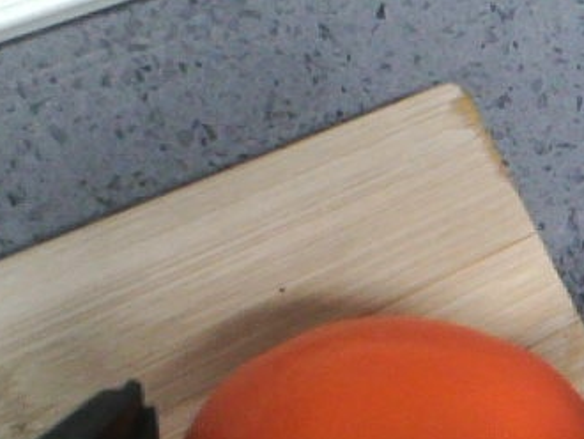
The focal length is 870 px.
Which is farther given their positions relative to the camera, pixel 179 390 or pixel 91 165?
pixel 91 165

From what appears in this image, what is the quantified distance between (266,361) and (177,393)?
0.043 meters

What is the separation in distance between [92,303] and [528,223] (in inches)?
3.16

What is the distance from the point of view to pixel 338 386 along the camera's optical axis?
0.101 m

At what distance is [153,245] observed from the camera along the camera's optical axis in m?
0.156

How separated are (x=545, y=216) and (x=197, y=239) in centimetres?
7.4

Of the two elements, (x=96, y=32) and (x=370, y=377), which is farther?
(x=96, y=32)

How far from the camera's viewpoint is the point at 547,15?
0.626ft

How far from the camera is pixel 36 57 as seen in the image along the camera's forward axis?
17.8 centimetres

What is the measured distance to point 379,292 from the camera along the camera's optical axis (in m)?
0.158

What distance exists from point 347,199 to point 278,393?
6.3cm

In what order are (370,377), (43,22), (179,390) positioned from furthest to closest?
(43,22) > (179,390) > (370,377)

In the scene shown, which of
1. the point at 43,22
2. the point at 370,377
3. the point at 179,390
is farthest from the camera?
the point at 43,22

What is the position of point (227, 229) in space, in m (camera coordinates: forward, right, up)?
(0.158, -0.011, -0.002)

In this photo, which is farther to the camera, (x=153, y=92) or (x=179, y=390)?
(x=153, y=92)

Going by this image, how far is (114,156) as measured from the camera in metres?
0.175

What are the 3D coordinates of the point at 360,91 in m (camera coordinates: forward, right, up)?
(0.182, 0.014, 0.027)

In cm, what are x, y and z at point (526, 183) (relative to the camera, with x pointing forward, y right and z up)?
(18.2, 5.0, 0.8)

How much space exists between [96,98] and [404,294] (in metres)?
0.072

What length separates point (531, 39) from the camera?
0.189m

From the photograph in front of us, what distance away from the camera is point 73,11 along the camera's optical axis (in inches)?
6.83

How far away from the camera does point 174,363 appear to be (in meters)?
0.152
